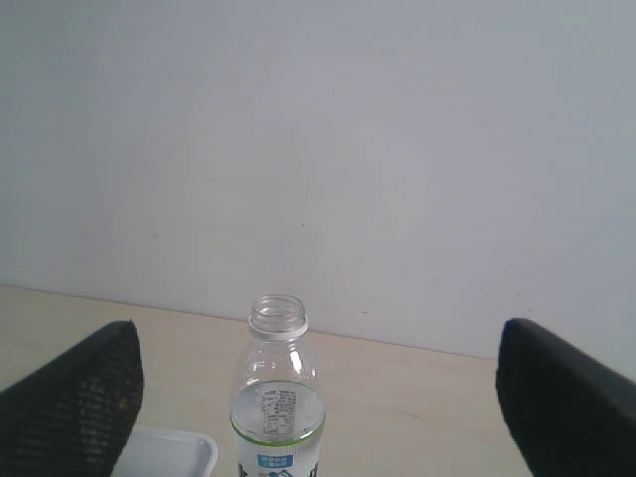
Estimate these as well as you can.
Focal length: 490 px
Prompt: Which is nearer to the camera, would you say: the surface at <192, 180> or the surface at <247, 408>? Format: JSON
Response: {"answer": "surface at <247, 408>"}

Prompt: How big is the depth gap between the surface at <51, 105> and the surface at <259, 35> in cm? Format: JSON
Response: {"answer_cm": 8.8}

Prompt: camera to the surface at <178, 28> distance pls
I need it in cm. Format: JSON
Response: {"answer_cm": 58.9}

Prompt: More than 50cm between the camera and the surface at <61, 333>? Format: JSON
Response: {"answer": true}

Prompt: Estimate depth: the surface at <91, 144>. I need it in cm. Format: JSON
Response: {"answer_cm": 67.2}

